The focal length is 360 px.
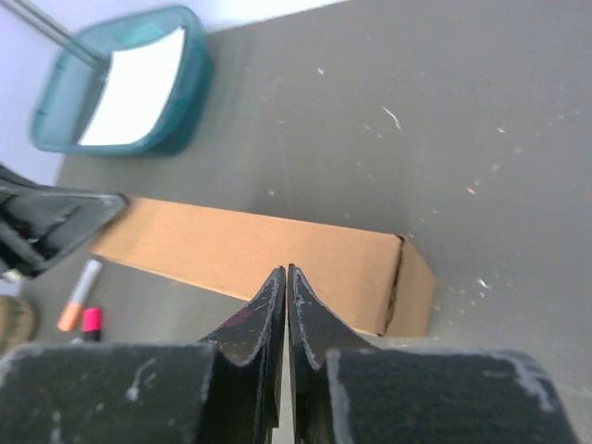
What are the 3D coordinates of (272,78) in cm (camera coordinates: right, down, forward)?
(-3.6, -22.2, 54.7)

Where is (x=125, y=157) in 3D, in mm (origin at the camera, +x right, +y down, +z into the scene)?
(-307, -121, 648)

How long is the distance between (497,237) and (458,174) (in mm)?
78

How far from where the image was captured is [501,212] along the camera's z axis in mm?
361

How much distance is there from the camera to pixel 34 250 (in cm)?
28.8

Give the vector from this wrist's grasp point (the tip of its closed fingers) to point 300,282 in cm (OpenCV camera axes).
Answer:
(0.5, 0.0, -2.5)

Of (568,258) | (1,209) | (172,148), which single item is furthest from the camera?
(172,148)

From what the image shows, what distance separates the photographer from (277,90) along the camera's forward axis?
535 millimetres

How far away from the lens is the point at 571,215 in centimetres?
33.4

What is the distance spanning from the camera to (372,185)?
42.9 centimetres

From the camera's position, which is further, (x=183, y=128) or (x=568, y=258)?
(x=183, y=128)

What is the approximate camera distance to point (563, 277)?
32.4 cm

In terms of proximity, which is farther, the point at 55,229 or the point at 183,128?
the point at 183,128

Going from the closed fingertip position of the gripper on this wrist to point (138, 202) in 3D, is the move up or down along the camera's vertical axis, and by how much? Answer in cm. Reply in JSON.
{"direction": "up", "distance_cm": 4.0}

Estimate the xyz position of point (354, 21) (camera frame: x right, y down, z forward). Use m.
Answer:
(0.083, -0.288, 0.509)

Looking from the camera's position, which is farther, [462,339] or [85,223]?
[462,339]

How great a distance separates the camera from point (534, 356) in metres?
0.32

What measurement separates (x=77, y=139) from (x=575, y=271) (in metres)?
0.80

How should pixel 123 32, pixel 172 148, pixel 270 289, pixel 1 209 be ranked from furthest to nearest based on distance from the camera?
pixel 123 32 → pixel 172 148 → pixel 1 209 → pixel 270 289

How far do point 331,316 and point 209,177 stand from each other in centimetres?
48.1

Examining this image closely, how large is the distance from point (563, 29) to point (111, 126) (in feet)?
2.17

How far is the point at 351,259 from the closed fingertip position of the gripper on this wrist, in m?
0.07

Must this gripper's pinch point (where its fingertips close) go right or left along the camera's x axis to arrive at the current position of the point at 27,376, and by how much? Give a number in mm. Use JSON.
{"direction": "left", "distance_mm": 20}

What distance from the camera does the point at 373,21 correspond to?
0.49 metres

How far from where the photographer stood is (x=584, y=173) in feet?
1.11

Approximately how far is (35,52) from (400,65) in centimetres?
73.2

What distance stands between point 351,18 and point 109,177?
0.48m
